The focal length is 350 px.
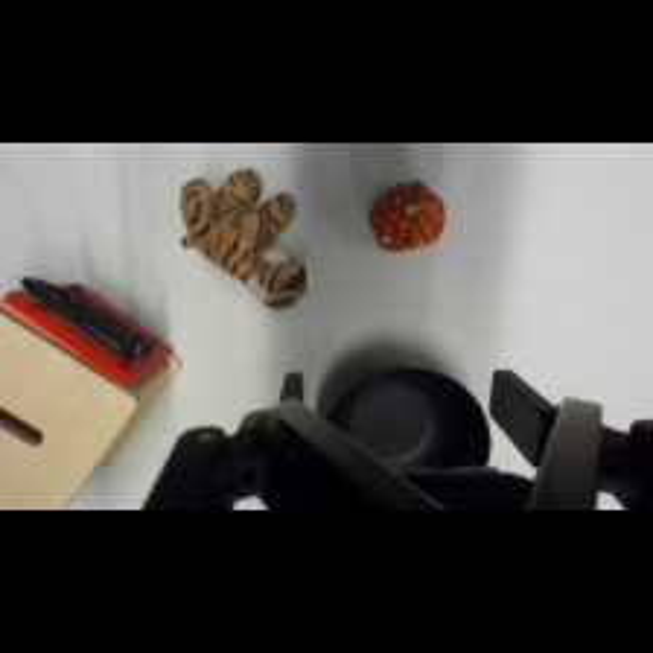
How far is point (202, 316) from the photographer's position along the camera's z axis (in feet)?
1.249

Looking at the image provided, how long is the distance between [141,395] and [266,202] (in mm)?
212

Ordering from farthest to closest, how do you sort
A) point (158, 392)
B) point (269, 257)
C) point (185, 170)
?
1. point (158, 392)
2. point (185, 170)
3. point (269, 257)

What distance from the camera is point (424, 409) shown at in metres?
0.404

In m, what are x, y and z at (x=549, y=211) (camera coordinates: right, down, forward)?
(0.235, -0.127, 0.374)

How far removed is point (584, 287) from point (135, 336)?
0.471m

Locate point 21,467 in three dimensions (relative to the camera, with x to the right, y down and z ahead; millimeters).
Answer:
(-260, 117, 300)

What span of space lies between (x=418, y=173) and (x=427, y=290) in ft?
0.395

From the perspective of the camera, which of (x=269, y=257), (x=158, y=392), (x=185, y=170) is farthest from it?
(x=158, y=392)

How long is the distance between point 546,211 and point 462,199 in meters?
0.092

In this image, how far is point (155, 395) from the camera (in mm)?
384

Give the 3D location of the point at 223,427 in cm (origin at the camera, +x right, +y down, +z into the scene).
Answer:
(-12.1, 11.1, 40.6)

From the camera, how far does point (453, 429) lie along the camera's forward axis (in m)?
0.391

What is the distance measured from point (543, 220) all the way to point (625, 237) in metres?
0.094

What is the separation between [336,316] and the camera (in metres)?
0.386

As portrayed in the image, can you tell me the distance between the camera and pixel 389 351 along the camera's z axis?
396 mm

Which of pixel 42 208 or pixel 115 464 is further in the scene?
pixel 115 464

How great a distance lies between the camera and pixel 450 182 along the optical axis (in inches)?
14.32

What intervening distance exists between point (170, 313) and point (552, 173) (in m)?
0.428

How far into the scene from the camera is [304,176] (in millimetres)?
357

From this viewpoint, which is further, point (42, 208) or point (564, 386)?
point (564, 386)

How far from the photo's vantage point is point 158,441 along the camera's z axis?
1.333ft

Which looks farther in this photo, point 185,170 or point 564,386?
point 564,386
